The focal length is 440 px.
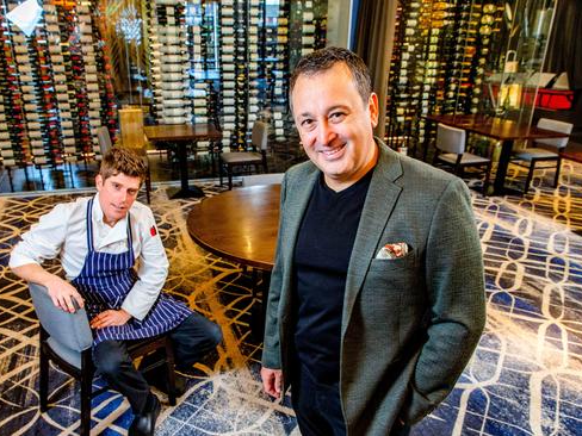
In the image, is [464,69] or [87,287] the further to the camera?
[464,69]

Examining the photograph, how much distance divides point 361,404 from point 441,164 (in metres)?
5.82

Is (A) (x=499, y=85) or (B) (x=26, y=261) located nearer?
(B) (x=26, y=261)

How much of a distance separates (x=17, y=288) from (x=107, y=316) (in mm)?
1988

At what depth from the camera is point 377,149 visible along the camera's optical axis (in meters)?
1.19

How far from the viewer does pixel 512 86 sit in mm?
7506

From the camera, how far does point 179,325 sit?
7.18 ft

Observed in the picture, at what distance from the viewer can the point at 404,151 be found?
25.7 ft

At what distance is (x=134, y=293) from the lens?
2.06 m

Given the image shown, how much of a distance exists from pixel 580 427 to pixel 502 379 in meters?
0.41

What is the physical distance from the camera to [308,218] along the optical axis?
124cm

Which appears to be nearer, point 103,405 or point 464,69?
point 103,405

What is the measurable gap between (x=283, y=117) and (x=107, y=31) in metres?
2.89

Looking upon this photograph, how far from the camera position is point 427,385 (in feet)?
3.71

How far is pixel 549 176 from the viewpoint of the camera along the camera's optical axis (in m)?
7.04

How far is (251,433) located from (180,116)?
523 centimetres

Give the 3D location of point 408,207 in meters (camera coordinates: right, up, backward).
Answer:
(0.27, 0.02, -1.03)

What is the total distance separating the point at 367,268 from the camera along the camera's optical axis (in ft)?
3.45

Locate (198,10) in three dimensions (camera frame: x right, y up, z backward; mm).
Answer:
(-1325, 2973, -6170)

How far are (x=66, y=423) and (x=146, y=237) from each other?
1.07 m

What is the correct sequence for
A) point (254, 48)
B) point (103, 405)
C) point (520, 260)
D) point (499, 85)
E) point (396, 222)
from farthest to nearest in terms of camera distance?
point (499, 85) > point (254, 48) > point (520, 260) > point (103, 405) > point (396, 222)

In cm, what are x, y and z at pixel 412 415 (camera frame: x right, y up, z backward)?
(31, -52, -117)

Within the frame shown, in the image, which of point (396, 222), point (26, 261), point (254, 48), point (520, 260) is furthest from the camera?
point (254, 48)
